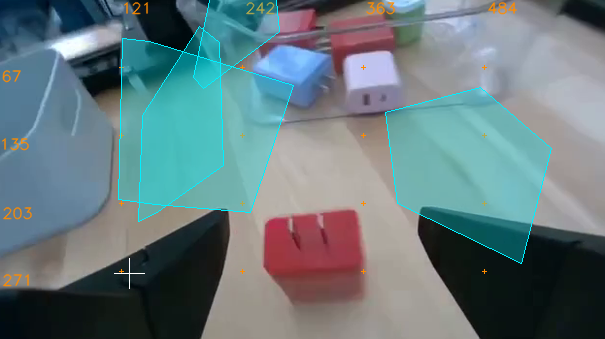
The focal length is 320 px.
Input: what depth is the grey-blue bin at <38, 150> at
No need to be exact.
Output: 195 mm
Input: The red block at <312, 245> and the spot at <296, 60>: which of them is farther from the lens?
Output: the spot at <296, 60>
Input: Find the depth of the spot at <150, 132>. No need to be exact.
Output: 301 mm
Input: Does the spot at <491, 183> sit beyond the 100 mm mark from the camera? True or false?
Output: true
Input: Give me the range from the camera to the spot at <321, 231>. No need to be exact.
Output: 147 mm
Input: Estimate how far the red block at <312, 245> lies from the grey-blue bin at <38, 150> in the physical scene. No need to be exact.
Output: 185 mm
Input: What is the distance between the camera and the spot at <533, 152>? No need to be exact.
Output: 216 mm
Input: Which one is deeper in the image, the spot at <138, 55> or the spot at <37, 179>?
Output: the spot at <138, 55>
